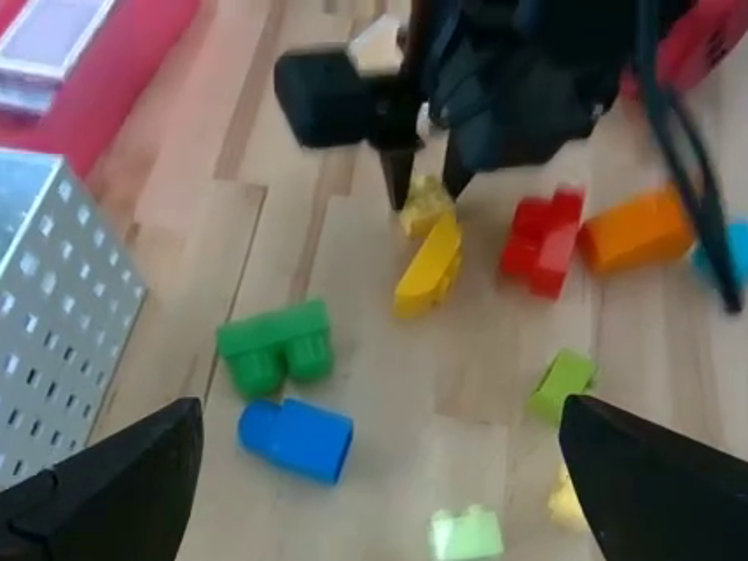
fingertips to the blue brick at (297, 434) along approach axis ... 15.8 cm
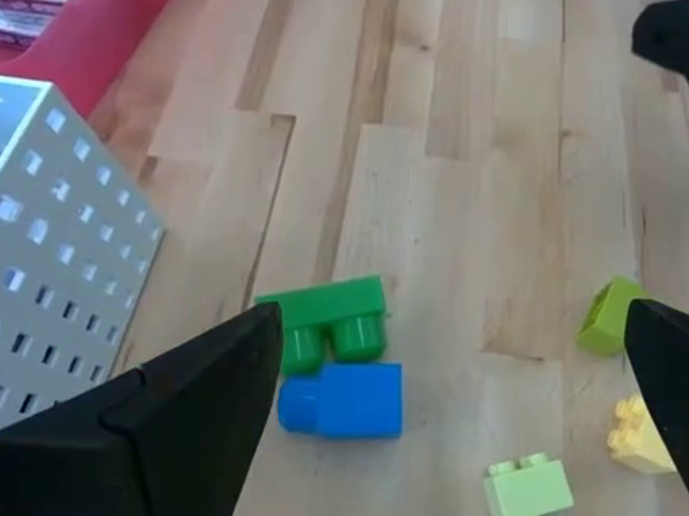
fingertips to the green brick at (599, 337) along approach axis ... 14.1 cm
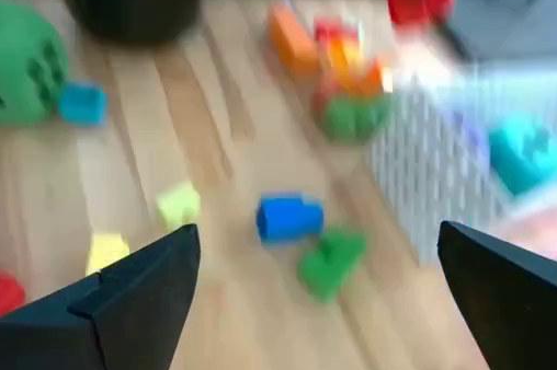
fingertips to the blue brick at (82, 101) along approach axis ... 24.2 cm
